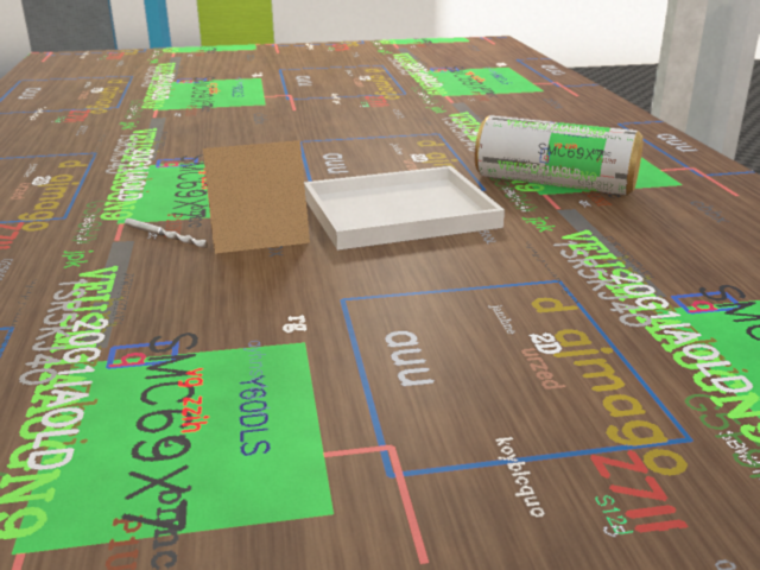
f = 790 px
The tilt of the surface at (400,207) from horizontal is 0 degrees.
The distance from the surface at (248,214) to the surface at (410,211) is 5.2 inches.
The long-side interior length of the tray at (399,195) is 4.8 inches.
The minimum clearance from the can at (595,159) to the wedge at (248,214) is 6.9 inches.
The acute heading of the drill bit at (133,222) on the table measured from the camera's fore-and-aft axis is 58 degrees.
